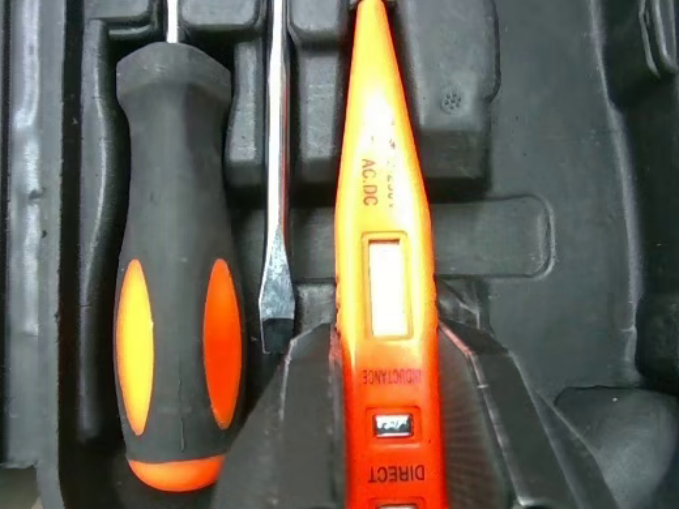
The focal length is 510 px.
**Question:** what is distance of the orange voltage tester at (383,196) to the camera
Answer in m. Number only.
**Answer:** 0.10

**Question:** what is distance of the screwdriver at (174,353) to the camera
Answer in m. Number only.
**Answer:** 0.10

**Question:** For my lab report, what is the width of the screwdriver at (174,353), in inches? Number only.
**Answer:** 1

